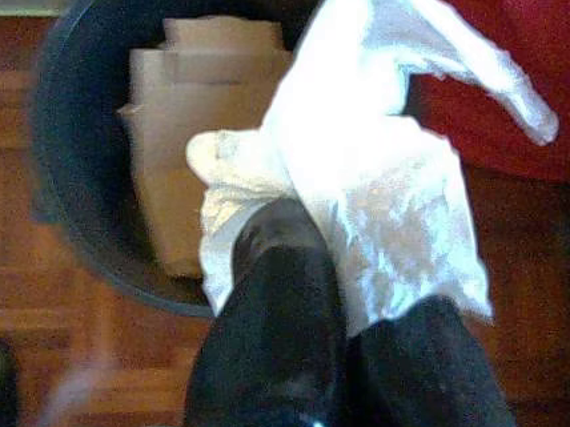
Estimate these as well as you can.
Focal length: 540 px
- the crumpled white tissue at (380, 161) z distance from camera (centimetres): 7.9
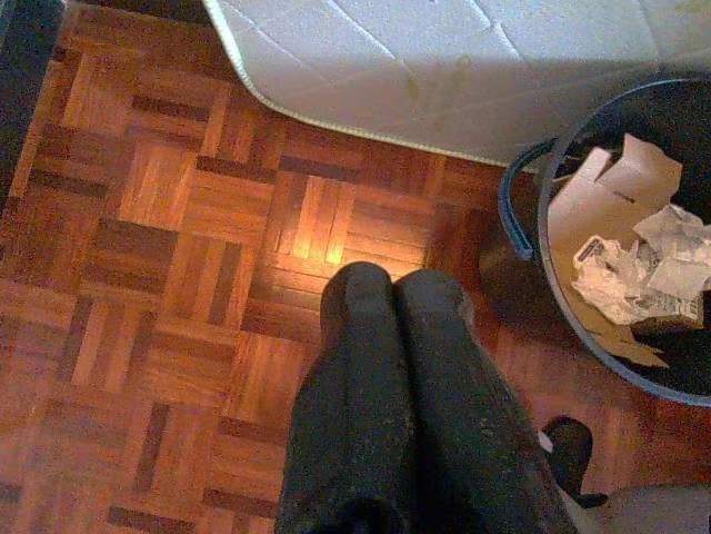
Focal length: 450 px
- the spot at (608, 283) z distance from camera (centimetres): 50.7
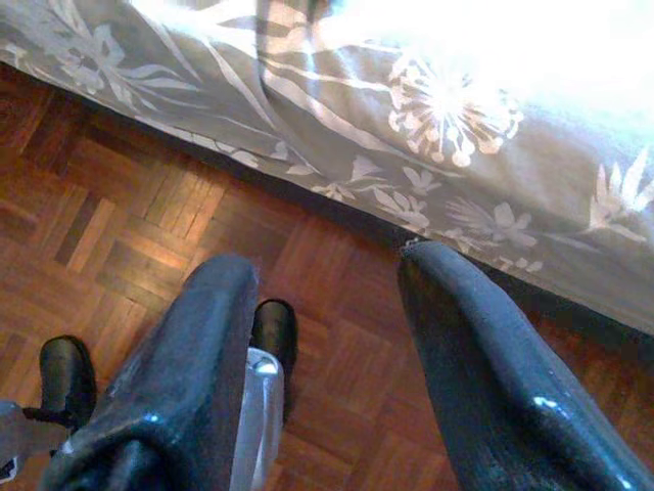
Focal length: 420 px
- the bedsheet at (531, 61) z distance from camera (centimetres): 25.6
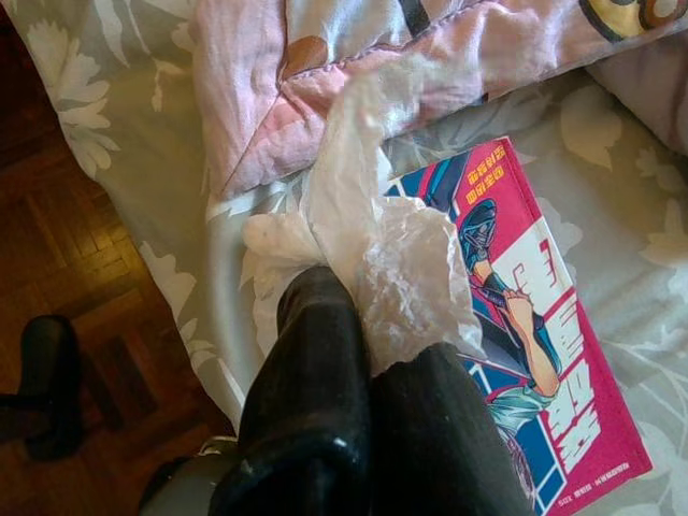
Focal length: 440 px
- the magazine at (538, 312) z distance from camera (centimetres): 24.4
